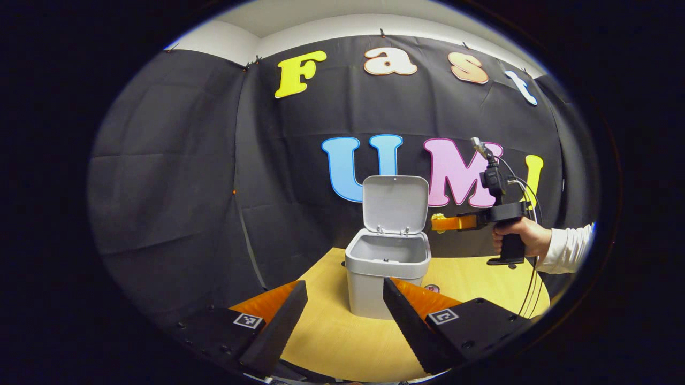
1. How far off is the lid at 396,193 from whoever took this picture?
48.5 cm
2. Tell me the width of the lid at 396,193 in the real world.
20.1 cm
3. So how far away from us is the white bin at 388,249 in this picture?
55.9 cm
